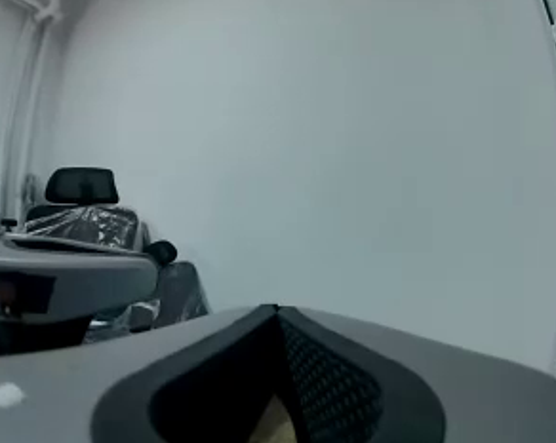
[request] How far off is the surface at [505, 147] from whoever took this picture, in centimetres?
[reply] About 95.7cm from the camera.
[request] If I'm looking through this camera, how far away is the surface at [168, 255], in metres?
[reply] The camera is 1.473m from the surface at [168, 255].
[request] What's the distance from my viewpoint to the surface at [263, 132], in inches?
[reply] Its depth is about 53.5in.
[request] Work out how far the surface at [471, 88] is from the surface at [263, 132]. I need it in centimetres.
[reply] 97.3cm
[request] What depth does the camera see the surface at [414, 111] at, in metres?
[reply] Estimated at 1.097m.
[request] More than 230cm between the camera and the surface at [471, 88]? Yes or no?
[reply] no
